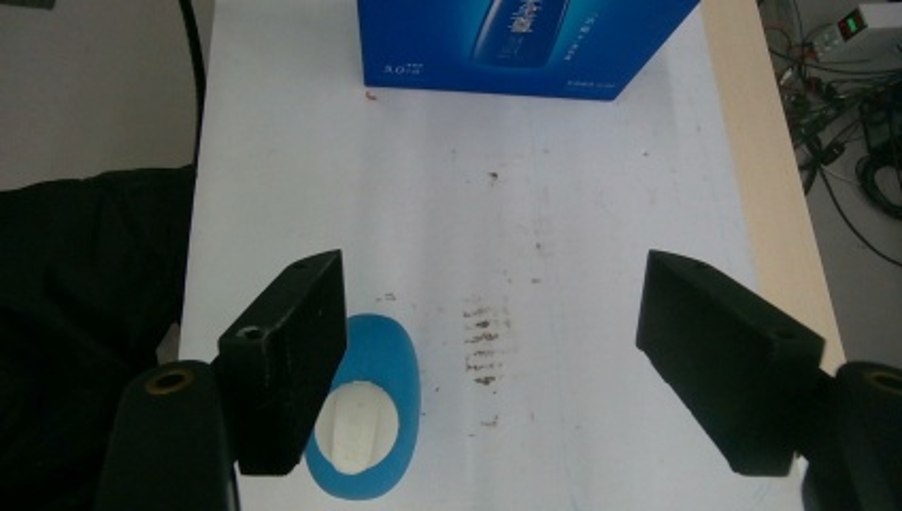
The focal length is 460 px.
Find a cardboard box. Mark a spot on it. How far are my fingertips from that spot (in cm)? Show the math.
Where the fingertips would meet: pixel (486, 282), depth ≈ 11.2 cm
Cardboard box: pixel (564, 47), depth ≈ 37.7 cm
Forward = object depth - fingertip depth = 37.7 - 11.2 = 26.5 cm
Right of the fingertips ≈ 8.5 cm
Down from the fingertips ≈ -17.6 cm
Straight-line distance = √(forward² + right² + down²) = √(26.5² + 8.5² + (-17.6)²) = 32.9 cm
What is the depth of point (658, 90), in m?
0.47
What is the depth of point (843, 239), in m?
1.21
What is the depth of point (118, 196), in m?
0.48
